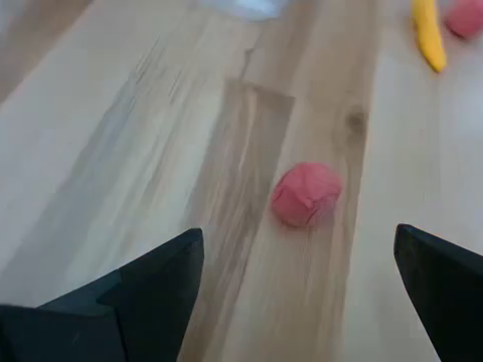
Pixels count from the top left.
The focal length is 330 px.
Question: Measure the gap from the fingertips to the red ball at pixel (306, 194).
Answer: around 1.2 inches

